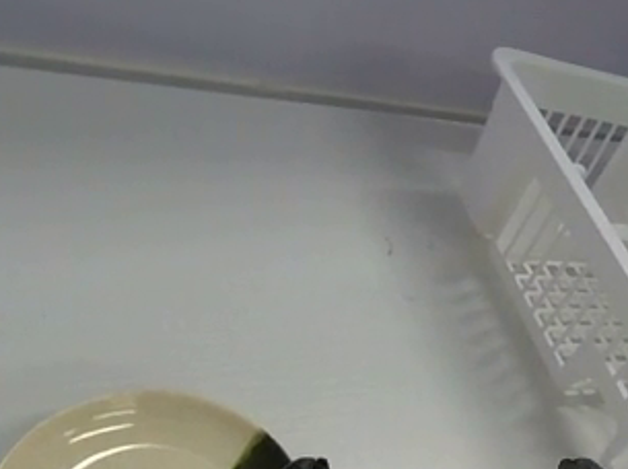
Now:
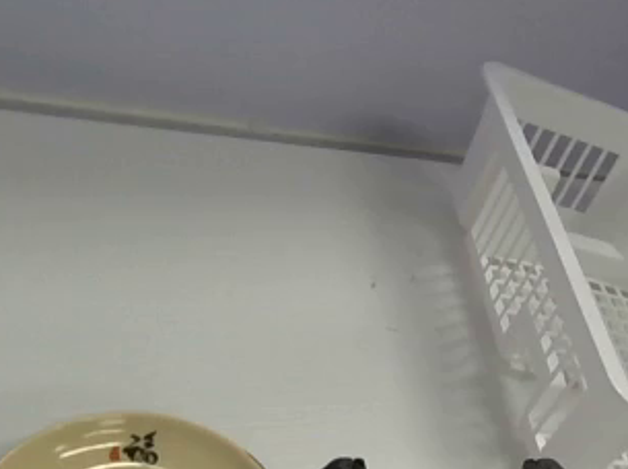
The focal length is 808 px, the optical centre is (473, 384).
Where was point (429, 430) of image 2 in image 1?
[445, 406]
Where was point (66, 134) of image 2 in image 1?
[72, 95]
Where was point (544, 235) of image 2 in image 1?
[565, 207]
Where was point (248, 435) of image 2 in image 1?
[263, 411]
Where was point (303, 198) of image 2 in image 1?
[316, 163]
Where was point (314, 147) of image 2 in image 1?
[325, 108]
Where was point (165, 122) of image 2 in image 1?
[173, 82]
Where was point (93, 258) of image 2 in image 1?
[102, 227]
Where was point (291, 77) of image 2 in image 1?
[302, 34]
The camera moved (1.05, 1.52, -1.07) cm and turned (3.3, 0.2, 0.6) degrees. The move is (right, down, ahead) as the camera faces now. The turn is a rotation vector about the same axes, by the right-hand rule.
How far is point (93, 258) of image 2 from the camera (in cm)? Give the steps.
Match in image 1: (102, 227)
Lens distortion: small
Without the rotation = (102, 227) rotated by (-3.3, -0.2, -0.6) degrees = (101, 278)
Parallax in y = 278 - 258 = 20 px
Pixels from centre = 278 - 384 = -106 px
Depth = (focal length * move down - pixels from centre * move ahead) / parallax = (808 * 1.52 - (-106) * (-1.07)) / 20 = (1228.16 - 113.42) / 20 = 1114.74 / 20 = 55.7 cm
